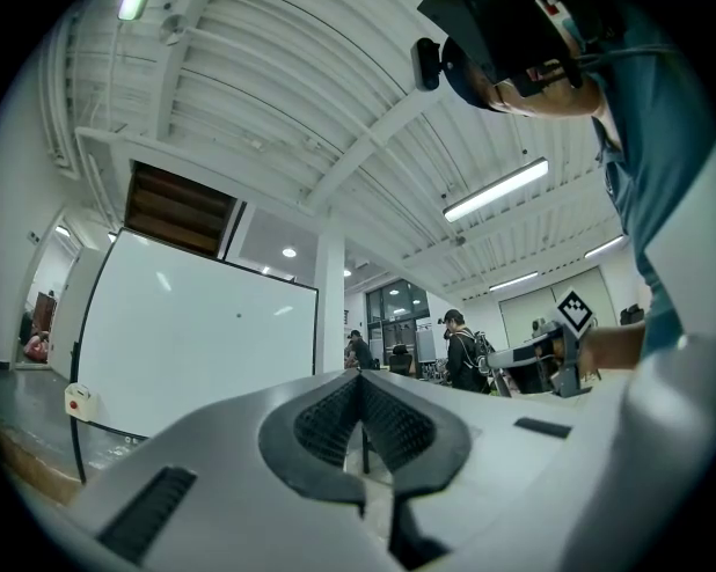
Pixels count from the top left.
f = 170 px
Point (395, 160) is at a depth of 1.24 m.
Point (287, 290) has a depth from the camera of 0.98 m.
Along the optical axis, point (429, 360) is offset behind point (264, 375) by 3.68 m.
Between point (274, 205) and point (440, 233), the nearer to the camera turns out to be point (274, 205).
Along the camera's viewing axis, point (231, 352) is 0.67 m out.
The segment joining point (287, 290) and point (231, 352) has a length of 0.45 m.
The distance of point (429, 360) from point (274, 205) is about 4.92 m.
